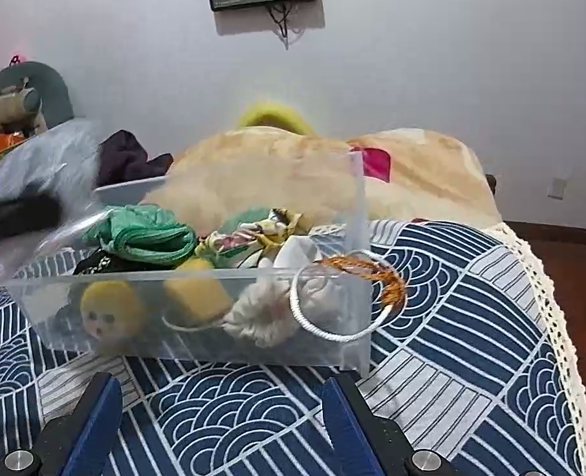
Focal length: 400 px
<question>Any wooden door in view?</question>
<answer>Nope.</answer>
<question>Find a green cloth and give the pixel.</question>
<answer>column 144, row 235</answer>
<question>Say whether pixel column 524, row 185 sits closer to the lens than pixel column 498, row 48 does.</question>
<answer>Nope.</answer>
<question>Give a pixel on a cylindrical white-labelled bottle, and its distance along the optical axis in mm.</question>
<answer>I can't find the cylindrical white-labelled bottle in this picture.</answer>
